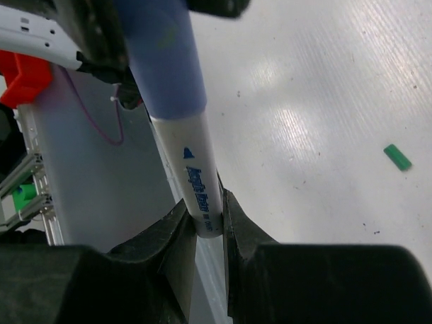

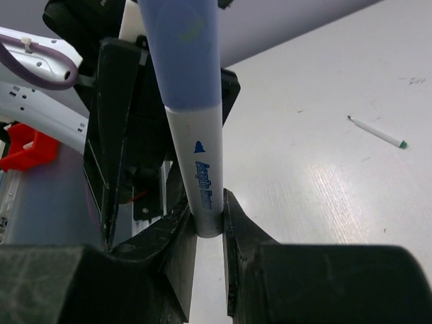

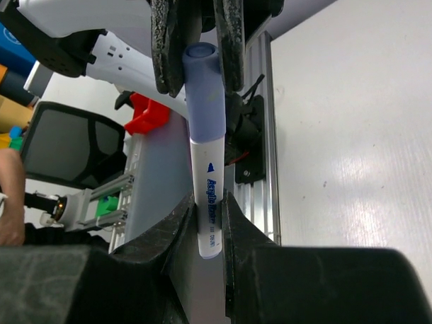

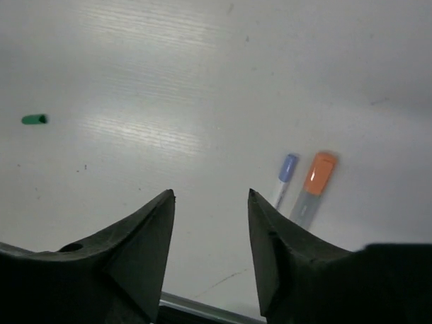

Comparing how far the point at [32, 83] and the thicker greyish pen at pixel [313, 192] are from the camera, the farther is the point at [32, 83].
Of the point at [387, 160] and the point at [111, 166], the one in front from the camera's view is the point at [387, 160].
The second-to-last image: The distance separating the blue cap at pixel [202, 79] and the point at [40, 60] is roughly 396 millimetres.
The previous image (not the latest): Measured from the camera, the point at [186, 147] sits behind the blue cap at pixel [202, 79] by 669 millimetres.
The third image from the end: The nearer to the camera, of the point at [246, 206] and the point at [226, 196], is the point at [226, 196].
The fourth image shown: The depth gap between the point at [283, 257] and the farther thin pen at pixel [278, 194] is 268 millimetres.
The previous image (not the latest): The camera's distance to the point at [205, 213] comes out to 129 millimetres.
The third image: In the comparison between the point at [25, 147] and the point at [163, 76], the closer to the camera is the point at [163, 76].
